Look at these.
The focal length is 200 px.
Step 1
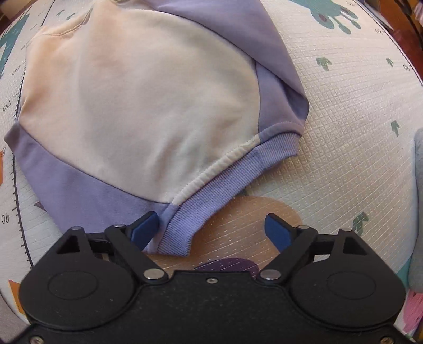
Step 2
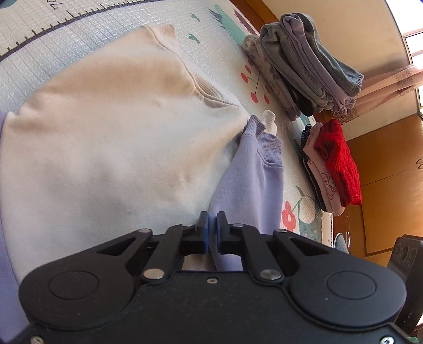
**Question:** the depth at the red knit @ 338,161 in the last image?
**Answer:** The camera is 369 mm from the red knit @ 338,161 in the last image.

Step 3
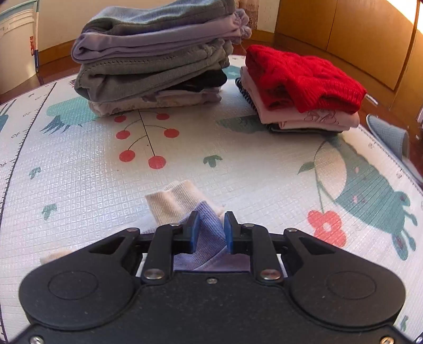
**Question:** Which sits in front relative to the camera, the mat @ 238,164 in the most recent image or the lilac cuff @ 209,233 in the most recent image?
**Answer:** The lilac cuff is in front.

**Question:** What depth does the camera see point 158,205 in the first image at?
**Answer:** The depth is 137 mm.

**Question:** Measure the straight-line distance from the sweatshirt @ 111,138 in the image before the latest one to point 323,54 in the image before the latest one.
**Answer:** roughly 458 mm

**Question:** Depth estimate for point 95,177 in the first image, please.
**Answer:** It's roughly 140 mm from the lens.

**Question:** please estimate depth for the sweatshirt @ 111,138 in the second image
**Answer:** It's 127 mm away.

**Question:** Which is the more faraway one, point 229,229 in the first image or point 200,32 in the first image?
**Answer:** Point 200,32 in the first image is the farther one.

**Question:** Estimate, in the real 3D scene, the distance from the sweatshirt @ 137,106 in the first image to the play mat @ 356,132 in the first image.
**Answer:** Straight line: 208 mm.

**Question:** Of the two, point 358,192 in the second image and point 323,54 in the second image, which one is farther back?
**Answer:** Point 358,192 in the second image, by depth.

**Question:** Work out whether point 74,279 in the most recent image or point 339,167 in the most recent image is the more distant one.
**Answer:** Point 339,167 in the most recent image.

